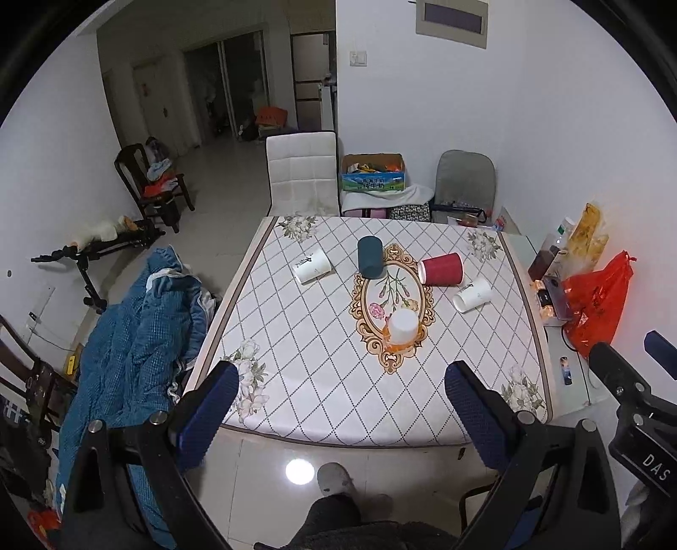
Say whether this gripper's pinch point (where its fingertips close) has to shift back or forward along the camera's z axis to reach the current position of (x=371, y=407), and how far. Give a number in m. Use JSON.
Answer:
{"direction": "forward", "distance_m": 0.375}

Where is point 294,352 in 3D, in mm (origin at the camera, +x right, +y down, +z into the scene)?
(-106, 150, 593)

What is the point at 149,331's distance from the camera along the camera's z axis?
2.804 feet

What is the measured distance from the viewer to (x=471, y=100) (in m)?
1.054

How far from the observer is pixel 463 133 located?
1229 mm

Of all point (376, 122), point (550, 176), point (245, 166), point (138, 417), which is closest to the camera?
point (138, 417)

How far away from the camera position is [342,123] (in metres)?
1.332

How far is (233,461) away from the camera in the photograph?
3.289 ft

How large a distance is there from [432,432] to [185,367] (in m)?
0.993

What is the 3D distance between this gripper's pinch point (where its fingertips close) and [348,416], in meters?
0.431

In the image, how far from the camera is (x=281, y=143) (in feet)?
4.272

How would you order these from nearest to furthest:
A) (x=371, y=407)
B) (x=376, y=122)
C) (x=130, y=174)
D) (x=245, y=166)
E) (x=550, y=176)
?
(x=371, y=407) → (x=550, y=176) → (x=376, y=122) → (x=130, y=174) → (x=245, y=166)

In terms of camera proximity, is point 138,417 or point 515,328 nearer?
point 515,328

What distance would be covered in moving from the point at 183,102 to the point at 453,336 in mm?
5335

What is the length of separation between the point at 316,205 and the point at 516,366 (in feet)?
4.481

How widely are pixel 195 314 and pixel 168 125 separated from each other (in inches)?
175.02

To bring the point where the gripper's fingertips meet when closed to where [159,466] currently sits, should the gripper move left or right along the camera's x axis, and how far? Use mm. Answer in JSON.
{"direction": "left", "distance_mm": 48}

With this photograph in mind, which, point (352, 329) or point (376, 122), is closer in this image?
point (352, 329)

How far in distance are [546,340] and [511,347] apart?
0.507 feet

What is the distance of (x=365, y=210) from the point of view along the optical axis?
1425 mm

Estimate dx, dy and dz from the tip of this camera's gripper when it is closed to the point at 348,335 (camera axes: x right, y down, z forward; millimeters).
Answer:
(20, 78, 487)

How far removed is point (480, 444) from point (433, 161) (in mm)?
1673

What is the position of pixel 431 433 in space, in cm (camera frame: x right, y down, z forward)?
(19.1, 30.3, 45.8)

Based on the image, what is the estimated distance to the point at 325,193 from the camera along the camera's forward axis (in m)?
1.491

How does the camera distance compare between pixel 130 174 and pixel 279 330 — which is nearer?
pixel 279 330

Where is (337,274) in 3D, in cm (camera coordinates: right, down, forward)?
(-0.6, -4.0, 74.3)

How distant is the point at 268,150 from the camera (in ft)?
4.350
